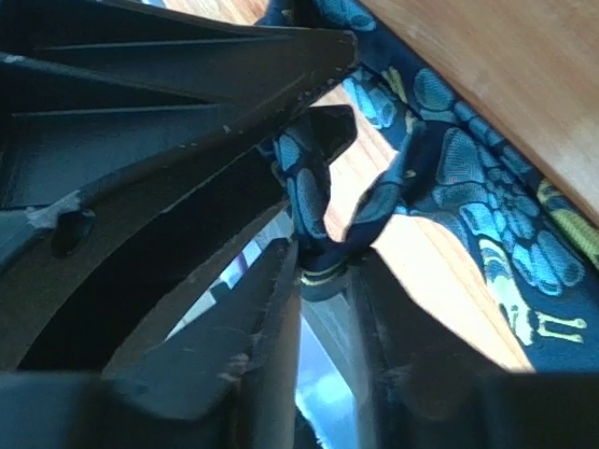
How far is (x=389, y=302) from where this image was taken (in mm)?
103

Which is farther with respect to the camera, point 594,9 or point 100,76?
point 100,76

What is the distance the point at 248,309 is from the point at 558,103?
67 mm

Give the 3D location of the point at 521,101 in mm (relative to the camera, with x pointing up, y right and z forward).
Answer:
(24, 44, 132)

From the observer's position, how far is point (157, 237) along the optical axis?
0.163 meters

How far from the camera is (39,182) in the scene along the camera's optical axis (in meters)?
0.135

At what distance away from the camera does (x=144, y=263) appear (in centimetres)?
16.0

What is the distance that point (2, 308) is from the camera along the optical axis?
0.372ft

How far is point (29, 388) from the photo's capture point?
0.115ft

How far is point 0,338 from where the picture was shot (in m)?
0.115

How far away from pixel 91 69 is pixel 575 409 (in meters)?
0.142

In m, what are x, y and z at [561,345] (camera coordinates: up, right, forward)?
(-0.025, 0.054, 0.143)

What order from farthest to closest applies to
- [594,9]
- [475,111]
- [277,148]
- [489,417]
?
[277,148] → [475,111] → [594,9] → [489,417]

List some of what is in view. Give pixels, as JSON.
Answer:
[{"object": "tie", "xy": [505, 235]}]

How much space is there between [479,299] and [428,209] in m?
0.049

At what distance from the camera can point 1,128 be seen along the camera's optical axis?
0.142 m

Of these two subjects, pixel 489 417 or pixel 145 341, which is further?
pixel 145 341
